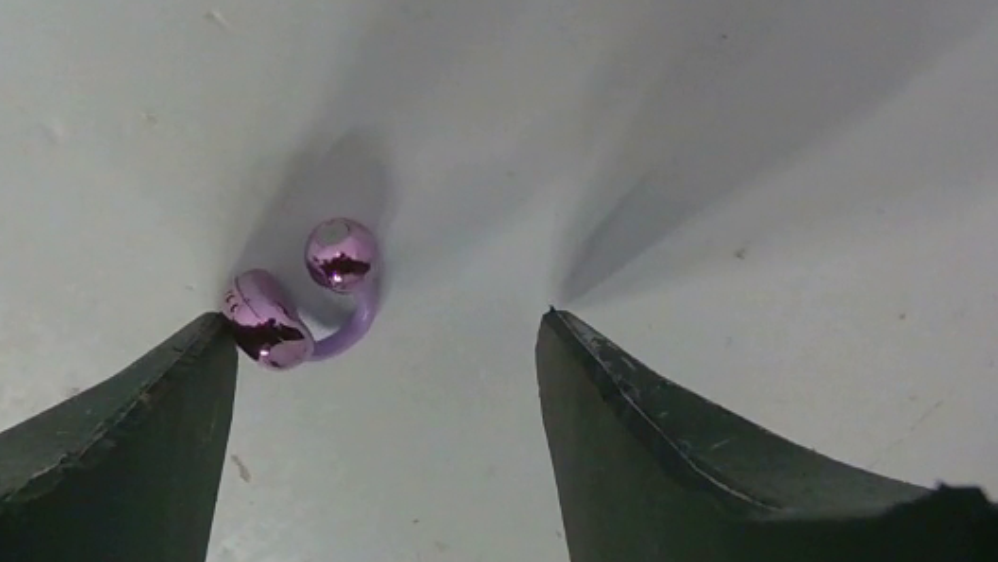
> left or right for the shiny purple earbud at (269,320)
left
